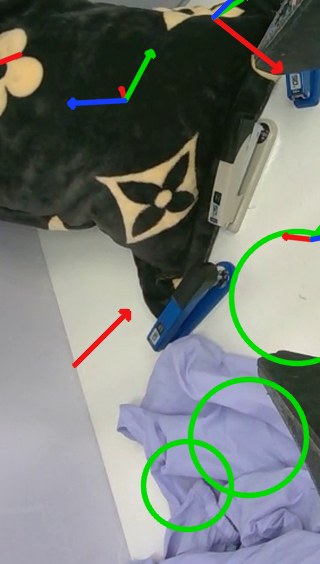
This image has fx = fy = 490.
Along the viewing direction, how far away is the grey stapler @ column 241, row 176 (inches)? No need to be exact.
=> 24 in
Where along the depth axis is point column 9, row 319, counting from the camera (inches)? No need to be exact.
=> 31 in
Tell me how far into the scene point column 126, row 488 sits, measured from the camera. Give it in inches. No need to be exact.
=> 28 in
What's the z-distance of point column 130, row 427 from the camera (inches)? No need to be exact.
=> 27 in
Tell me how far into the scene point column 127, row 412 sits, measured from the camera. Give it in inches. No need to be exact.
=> 27 in
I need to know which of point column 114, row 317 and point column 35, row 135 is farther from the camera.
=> point column 114, row 317
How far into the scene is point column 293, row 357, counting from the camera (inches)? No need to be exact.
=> 6 in
